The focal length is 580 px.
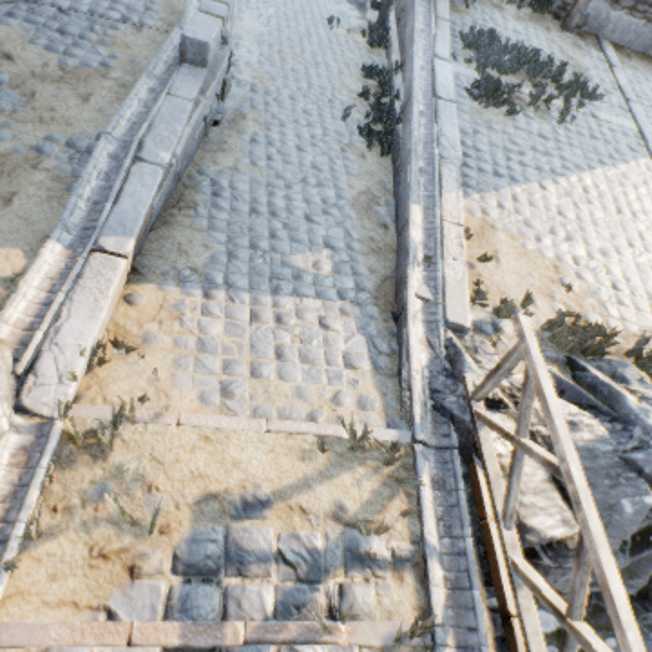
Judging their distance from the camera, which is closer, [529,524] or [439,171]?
[529,524]

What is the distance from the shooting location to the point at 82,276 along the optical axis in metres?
5.29

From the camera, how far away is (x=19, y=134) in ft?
20.7

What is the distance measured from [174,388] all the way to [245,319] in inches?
44.9

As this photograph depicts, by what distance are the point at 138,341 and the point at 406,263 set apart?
313cm

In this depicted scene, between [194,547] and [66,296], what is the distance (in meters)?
2.52

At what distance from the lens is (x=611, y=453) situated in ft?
18.6

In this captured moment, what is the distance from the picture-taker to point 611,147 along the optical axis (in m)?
9.87

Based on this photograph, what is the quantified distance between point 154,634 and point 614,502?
4133 mm

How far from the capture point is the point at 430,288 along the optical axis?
6.57 meters

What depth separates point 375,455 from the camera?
5.10 metres

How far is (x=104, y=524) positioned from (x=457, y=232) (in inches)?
197

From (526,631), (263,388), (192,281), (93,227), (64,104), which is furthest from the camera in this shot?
(64,104)

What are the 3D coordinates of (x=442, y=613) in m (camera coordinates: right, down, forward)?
(0.85, 2.06, 4.45)

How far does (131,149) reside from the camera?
6530 millimetres

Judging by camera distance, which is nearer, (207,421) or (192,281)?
(207,421)

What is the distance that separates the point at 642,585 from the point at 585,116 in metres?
7.71

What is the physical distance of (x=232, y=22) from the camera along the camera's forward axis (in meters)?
9.01

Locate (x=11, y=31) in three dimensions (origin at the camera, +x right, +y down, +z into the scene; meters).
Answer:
(-4.21, -3.96, 7.37)

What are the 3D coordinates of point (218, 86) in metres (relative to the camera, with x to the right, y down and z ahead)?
(-1.61, -3.61, 8.34)

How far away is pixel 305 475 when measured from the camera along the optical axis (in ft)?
15.8

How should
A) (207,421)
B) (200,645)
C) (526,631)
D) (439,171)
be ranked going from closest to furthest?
(200,645)
(526,631)
(207,421)
(439,171)

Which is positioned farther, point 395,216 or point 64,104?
point 395,216
